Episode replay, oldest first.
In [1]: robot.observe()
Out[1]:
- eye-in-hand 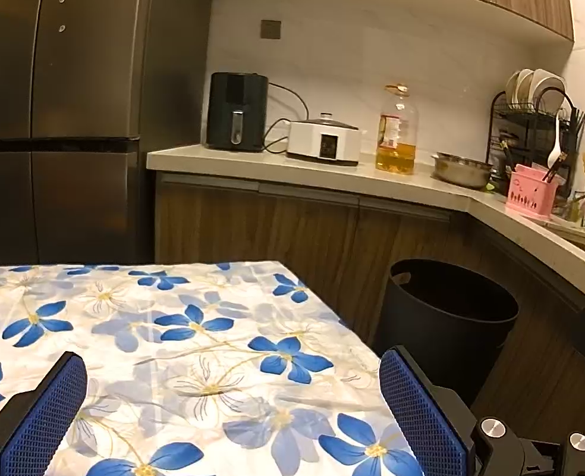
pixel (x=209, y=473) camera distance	24.1 cm.
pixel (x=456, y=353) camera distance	42.5 cm.
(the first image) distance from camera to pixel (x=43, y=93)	81.9 cm.
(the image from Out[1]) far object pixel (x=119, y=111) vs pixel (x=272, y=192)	Pixel (x=272, y=192).
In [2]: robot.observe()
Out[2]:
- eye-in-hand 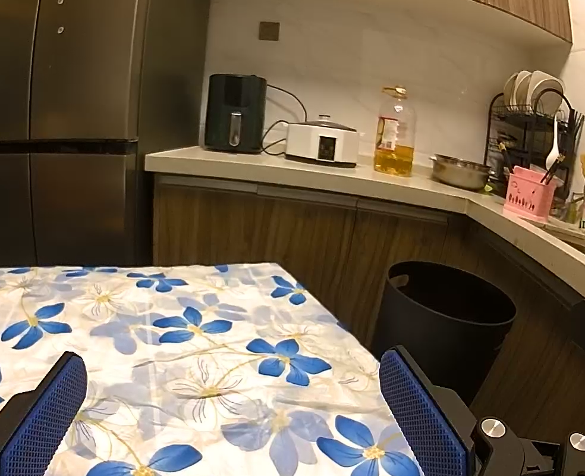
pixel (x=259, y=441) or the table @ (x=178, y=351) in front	Pixel (x=259, y=441).
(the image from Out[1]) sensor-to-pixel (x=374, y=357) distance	46.1 cm.
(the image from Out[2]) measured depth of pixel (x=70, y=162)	88.0 cm.
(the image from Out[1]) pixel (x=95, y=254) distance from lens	97.0 cm.
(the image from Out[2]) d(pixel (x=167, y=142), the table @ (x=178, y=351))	94.5 cm.
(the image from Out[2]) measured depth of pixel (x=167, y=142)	115.5 cm.
